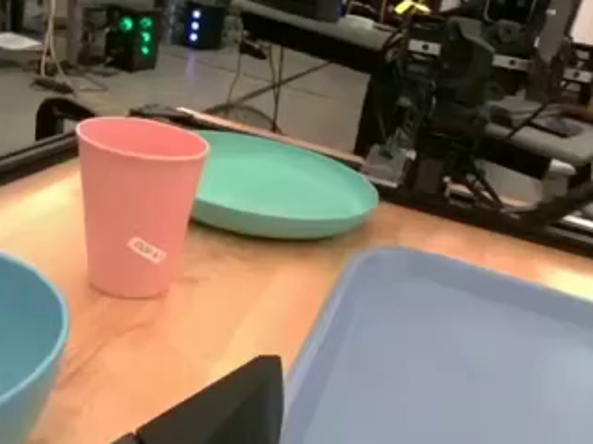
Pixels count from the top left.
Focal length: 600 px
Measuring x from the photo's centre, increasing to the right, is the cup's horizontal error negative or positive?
negative
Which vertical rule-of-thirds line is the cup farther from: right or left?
right
